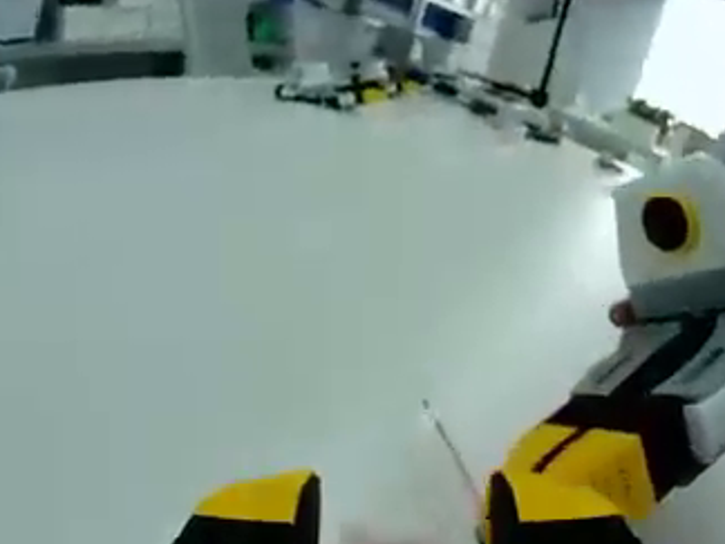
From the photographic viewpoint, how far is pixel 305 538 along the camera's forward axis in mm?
83

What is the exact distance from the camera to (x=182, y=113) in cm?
73.0

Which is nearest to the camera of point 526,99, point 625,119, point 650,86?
point 526,99

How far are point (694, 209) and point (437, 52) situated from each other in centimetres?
387.9

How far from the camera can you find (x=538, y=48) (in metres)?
4.17

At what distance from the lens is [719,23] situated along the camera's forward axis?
3.28 metres

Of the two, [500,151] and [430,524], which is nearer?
[430,524]

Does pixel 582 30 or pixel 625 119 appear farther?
pixel 582 30

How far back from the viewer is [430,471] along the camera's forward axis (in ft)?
0.77

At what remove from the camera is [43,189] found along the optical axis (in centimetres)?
41.1

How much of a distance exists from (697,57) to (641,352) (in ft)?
17.10

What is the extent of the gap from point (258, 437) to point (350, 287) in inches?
6.64

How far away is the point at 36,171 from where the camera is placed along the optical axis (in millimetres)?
443

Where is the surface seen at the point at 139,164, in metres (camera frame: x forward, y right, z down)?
(0.509, -0.267, -0.126)

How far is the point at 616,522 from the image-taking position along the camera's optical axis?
0.243 feet

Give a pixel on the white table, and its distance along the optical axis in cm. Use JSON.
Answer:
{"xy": [16, 314], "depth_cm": 25.8}

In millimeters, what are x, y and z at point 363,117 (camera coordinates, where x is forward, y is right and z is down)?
(946, -1, -319)

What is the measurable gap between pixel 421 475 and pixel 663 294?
0.15 m
